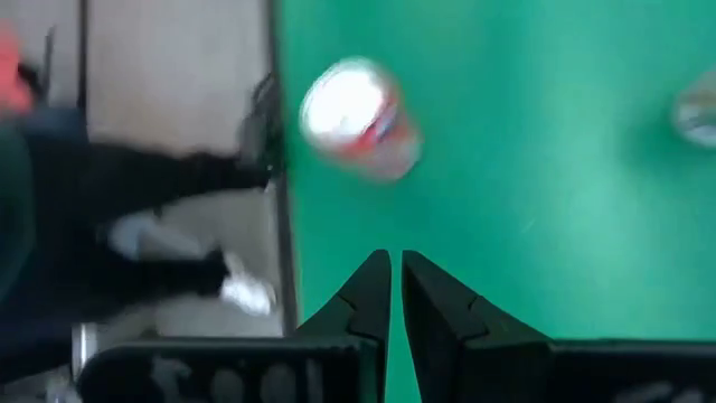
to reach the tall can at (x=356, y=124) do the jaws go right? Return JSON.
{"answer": false}
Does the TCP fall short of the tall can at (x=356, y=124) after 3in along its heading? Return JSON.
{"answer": true}
